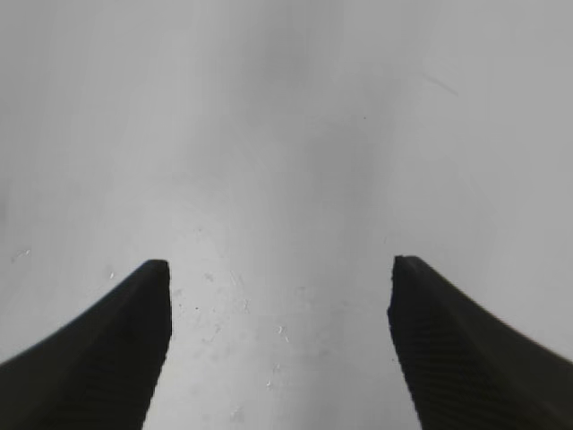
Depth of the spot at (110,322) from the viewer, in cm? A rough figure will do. 9 cm
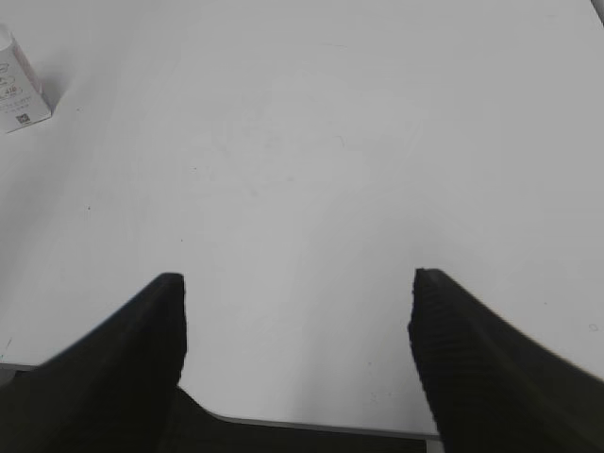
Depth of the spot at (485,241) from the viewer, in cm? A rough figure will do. 40 cm
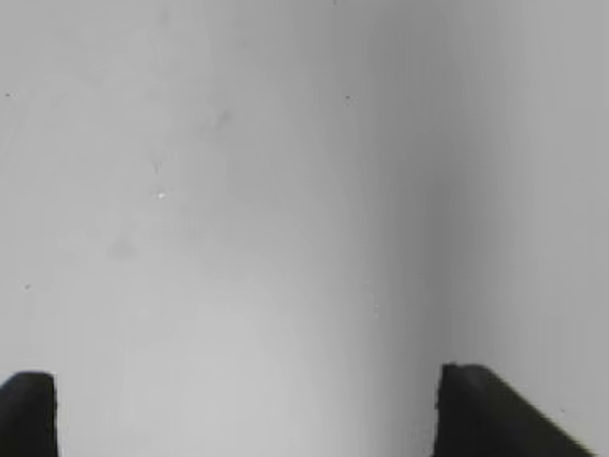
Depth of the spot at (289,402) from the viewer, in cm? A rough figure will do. 36 cm
